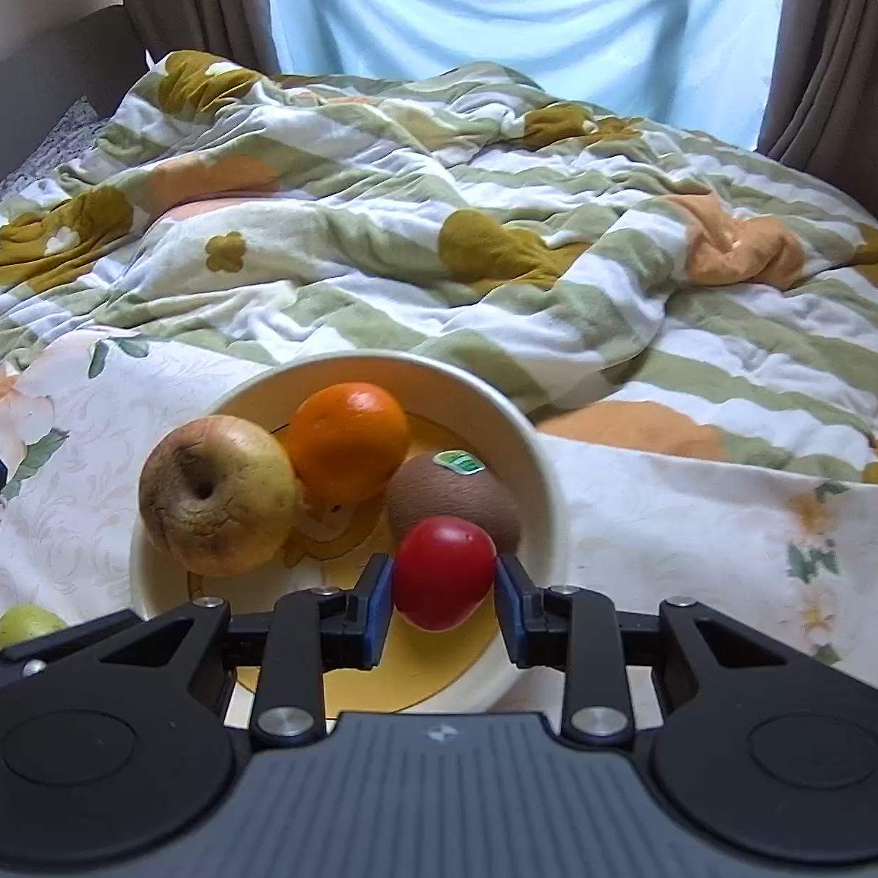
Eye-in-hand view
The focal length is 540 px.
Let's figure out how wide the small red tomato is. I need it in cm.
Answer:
2.6 cm wide.
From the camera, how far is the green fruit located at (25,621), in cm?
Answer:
Approximately 18.1 cm.
